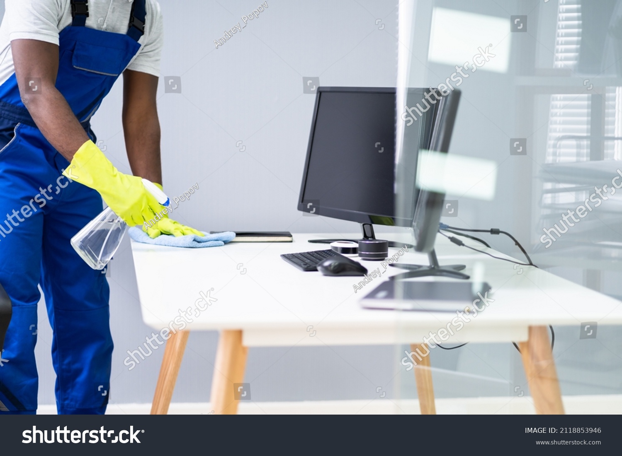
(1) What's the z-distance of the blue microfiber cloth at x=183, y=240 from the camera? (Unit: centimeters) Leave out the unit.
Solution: 239.0
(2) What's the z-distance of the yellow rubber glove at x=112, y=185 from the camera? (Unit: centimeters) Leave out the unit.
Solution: 221.7
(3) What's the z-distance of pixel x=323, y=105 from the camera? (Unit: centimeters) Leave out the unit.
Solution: 265.0
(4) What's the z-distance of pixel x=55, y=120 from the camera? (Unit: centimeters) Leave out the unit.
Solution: 222.4
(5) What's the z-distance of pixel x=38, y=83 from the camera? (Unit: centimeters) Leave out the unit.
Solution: 221.7
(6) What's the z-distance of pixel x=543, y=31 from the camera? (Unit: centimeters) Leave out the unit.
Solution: 148.4
